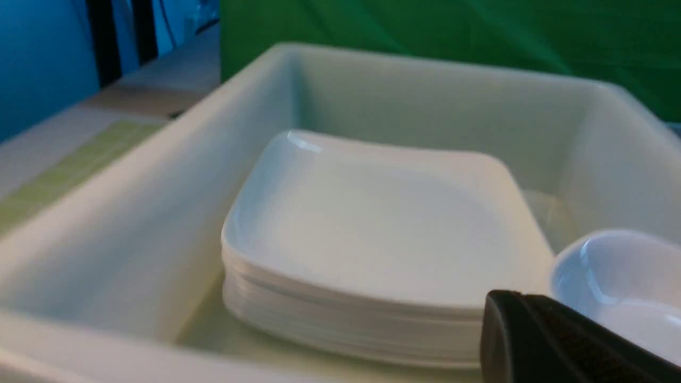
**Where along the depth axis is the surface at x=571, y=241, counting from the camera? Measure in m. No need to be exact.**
0.50 m

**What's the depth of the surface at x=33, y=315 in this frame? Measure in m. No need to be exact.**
0.22 m

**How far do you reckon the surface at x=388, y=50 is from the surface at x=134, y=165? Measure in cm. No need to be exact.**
41 cm

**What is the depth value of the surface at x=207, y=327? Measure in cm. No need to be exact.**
34 cm

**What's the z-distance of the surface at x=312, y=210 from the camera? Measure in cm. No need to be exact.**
42 cm

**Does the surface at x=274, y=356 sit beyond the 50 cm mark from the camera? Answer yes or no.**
no

